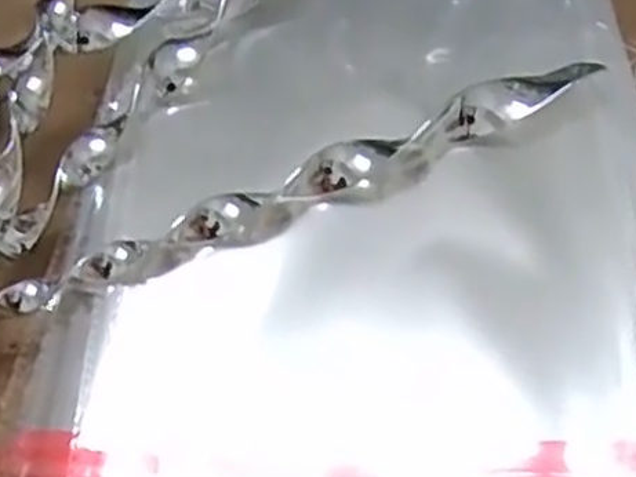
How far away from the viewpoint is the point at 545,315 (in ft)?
1.179

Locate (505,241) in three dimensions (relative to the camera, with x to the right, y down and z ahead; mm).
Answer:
(77, 1, 383)

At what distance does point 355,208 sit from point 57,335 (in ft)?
0.428

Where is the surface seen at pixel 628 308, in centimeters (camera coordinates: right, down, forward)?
(11.8, 2.6, 35.3)

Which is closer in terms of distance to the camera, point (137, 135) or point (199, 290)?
point (199, 290)

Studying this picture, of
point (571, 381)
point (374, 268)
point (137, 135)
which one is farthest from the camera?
point (137, 135)

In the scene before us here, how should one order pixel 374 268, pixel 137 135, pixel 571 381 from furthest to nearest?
pixel 137 135, pixel 374 268, pixel 571 381

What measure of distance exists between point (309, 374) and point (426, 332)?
0.160 feet

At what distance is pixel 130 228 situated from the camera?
0.382m

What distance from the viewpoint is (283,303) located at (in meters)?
0.362

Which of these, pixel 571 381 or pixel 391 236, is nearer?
pixel 571 381

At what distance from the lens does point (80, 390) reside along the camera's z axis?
1.118 feet

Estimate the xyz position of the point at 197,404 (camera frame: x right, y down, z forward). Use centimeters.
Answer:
(-4.3, 6.0, 34.0)

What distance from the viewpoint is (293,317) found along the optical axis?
1.180 ft

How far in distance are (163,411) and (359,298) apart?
86 millimetres

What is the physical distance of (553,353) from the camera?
1.145 ft

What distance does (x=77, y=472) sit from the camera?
0.320 m

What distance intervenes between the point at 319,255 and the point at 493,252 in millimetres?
71

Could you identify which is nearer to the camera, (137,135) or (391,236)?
(391,236)

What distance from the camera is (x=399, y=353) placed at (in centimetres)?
35.4

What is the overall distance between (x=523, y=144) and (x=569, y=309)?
9.4cm

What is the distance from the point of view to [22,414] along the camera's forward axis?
1.110ft

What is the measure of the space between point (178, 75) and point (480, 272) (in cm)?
15.8
